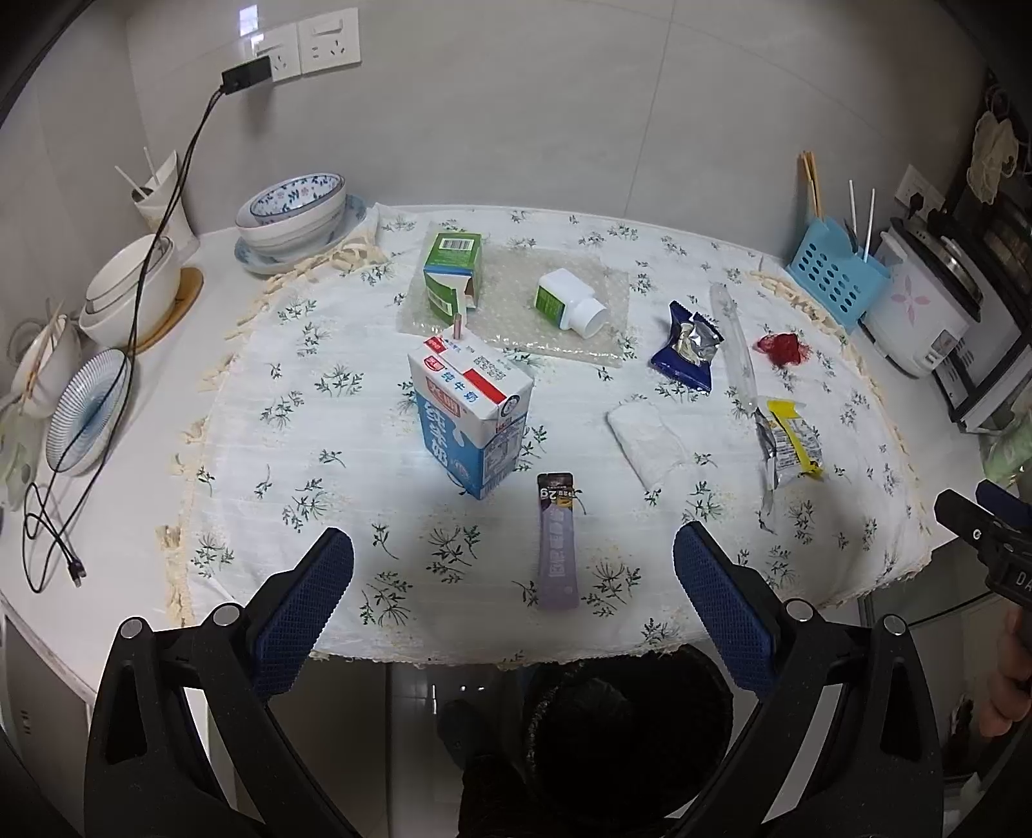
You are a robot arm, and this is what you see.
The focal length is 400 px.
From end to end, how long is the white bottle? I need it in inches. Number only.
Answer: 3.0
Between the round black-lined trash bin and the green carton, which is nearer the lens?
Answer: green carton
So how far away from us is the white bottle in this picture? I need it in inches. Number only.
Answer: 14.0
